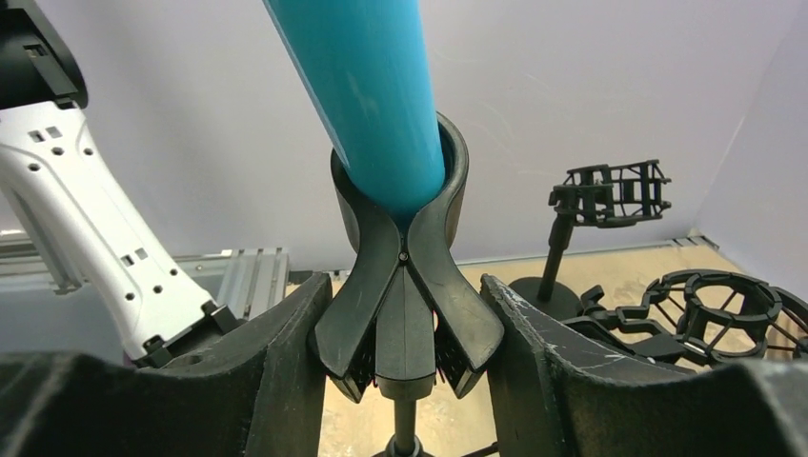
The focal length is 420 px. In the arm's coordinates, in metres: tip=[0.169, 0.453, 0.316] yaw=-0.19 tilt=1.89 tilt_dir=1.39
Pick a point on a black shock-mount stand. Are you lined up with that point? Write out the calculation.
Black shock-mount stand: at (607, 197)
Spot straight below the gripper: (406, 307)
Gap right in the image ≈ 0.205 m
Gap up in the image ≈ 0.271 m
Image right, in the arm's axes = (cos(yaw), sin(yaw)) = (cos(-0.19), sin(-0.19)) = (0.982, -0.189)
Image up, in the arm's axes = (-sin(yaw), cos(yaw)) = (0.189, 0.982)
Move = gap right · image right + gap up · image up = 0.205 · (0.982, -0.189) + 0.271 · (0.189, 0.982) = (0.253, 0.227) m
Target = tip + move = (0.169, 0.453) + (0.253, 0.227) = (0.422, 0.680) m
Distance to move = √(0.253² + 0.227²) = 0.340 m
Lined up (within 0.02 m)? 0.340 ≥ 0.02, so no
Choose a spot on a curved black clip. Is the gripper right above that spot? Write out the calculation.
Curved black clip: at (377, 342)
Spot straight below the gripper: (406, 307)
Gap right in the image ≈ -0.008 m
Gap up in the image ≈ -0.039 m
Image right, in the arm's axes = (cos(yaw), sin(yaw)) = (cos(-0.19), sin(-0.19)) = (0.982, -0.189)
Image up, in the arm's axes = (-sin(yaw), cos(yaw)) = (0.189, 0.982)
Move = gap right · image right + gap up · image up = -0.008 · (0.982, -0.189) + (-0.039) · (0.189, 0.982) = (-0.015, -0.037) m
Target = tip + move = (0.169, 0.453) + (-0.015, -0.037) = (0.154, 0.416) m
Distance to move = √((-0.015)² + (-0.037)²) = 0.040 m
Lined up (within 0.02 m)? 0.040 ≥ 0.02, so no
